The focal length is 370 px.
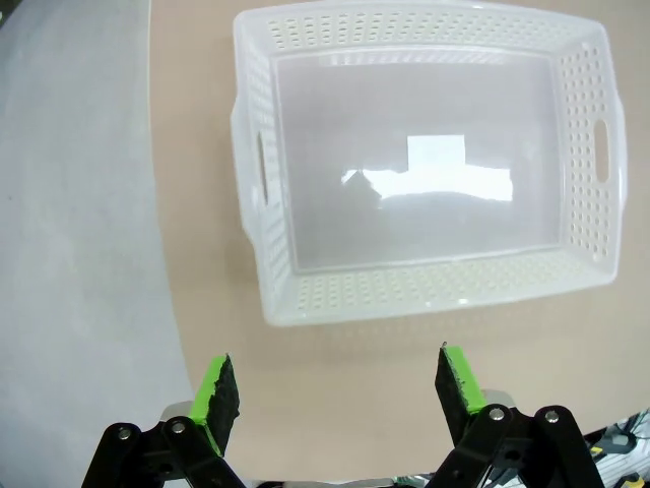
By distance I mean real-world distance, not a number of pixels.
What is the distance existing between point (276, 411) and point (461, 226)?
0.258 metres

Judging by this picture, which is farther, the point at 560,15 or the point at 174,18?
the point at 174,18

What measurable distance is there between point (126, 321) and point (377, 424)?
120.1 centimetres

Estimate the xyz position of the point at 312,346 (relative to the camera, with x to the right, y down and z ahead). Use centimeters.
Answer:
(-1.1, 9.1, 33.6)

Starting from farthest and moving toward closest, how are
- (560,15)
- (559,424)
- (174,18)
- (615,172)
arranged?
(174,18) → (615,172) → (560,15) → (559,424)

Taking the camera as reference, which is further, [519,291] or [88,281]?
[88,281]

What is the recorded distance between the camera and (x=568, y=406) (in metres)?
0.355

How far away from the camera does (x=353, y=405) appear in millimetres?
353

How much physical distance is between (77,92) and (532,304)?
1446 millimetres

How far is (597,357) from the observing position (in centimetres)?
33.8

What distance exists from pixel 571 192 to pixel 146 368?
1471 mm

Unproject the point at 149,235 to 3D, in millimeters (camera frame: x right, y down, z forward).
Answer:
(-594, -46, 1157)

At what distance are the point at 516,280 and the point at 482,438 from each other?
211 mm

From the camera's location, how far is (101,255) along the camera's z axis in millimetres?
1178

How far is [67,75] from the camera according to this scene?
3.323ft

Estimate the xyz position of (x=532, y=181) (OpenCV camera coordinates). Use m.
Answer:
(0.188, -0.061, 0.293)

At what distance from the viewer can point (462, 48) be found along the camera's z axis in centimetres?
26.7

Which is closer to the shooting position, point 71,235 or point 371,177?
point 371,177

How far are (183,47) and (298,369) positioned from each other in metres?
0.315

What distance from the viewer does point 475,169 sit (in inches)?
11.53

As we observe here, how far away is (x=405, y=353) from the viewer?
336 millimetres

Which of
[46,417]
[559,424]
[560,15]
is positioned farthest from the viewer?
[46,417]

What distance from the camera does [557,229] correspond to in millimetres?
303
